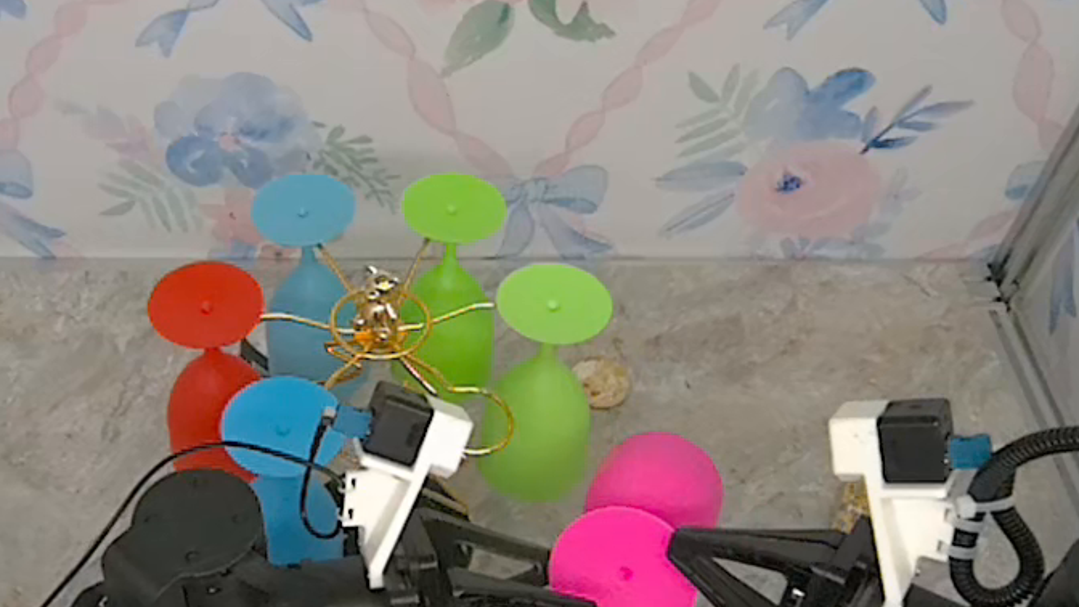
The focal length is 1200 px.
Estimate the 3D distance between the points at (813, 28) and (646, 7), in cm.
15.3
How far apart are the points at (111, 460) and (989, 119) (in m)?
0.883
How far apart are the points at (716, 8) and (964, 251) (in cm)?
43.7
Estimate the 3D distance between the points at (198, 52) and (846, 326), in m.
0.681
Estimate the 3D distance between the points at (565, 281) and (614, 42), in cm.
37.4
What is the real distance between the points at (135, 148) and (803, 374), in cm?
68.0
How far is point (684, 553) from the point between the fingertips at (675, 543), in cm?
0.8
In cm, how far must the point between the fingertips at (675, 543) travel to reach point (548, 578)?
7.0
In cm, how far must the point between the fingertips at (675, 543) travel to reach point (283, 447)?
20.2
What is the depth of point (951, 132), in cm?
114.4
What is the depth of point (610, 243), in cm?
125.6
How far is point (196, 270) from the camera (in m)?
0.800
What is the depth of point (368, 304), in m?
0.774
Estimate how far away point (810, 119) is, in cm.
113.8
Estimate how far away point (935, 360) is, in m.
1.169
